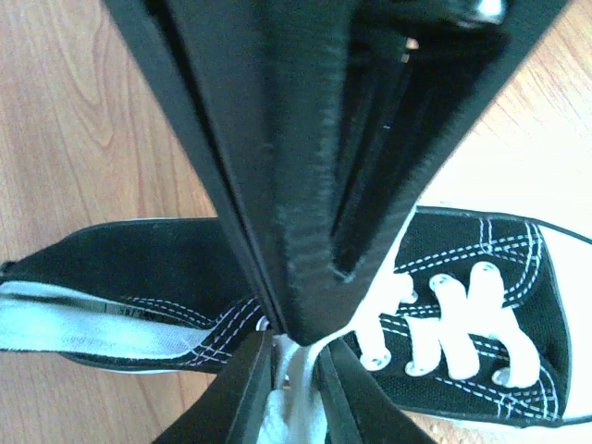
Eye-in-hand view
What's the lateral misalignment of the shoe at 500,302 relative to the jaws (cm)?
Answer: 7.2 cm right
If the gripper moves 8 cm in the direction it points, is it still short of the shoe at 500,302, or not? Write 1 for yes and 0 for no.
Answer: 0
